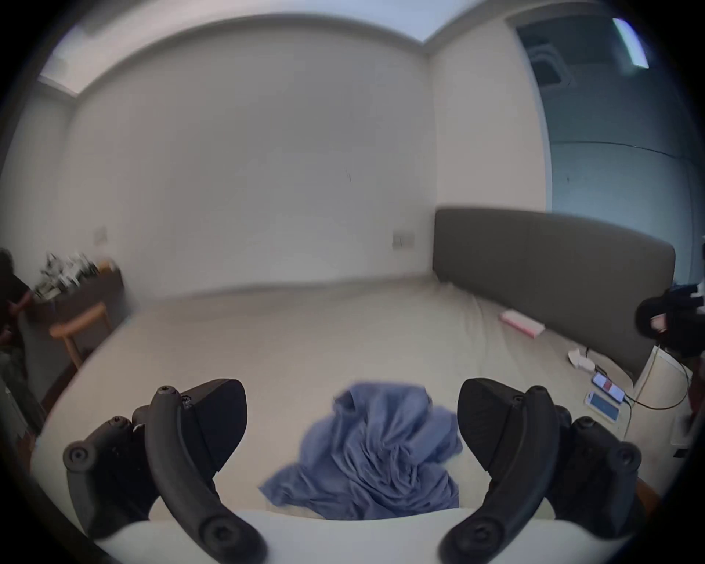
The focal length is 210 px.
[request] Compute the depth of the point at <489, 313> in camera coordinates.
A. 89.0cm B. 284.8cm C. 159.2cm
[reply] A. 89.0cm
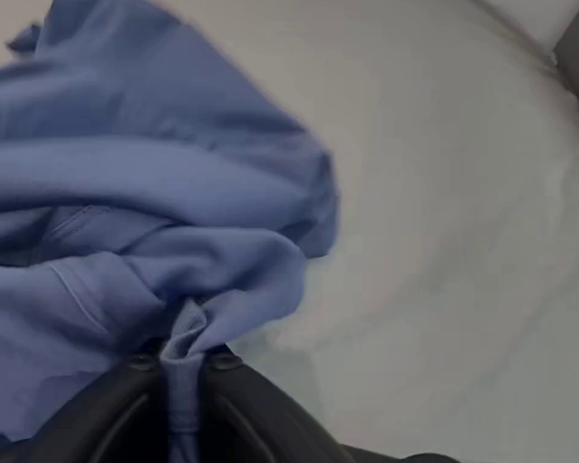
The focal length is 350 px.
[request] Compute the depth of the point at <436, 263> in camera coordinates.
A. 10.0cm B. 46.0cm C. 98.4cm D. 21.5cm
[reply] D. 21.5cm
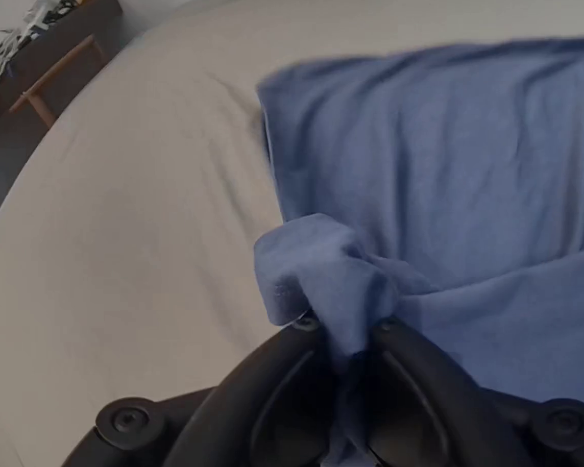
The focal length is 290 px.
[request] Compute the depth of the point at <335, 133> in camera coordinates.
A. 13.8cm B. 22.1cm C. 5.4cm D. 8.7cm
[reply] B. 22.1cm
